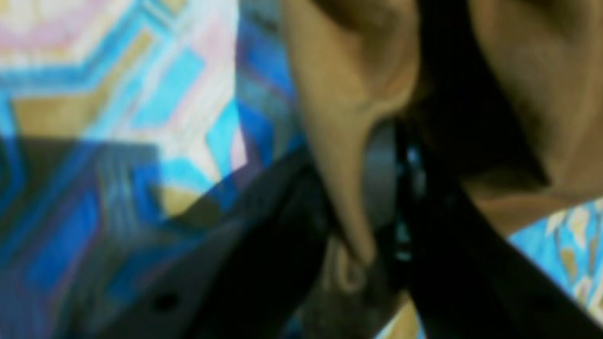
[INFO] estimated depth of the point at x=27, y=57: 3.7 inches.
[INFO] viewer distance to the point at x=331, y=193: 3.7 inches.
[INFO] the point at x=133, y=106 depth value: 4.0 inches.
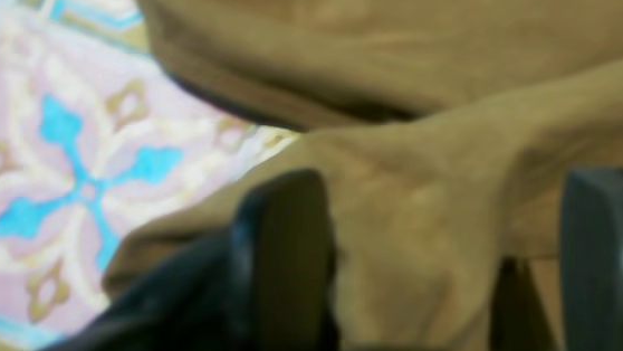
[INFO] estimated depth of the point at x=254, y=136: 8.3 inches.
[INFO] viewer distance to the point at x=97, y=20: 8.9 inches.
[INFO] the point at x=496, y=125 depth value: 6.0 inches.
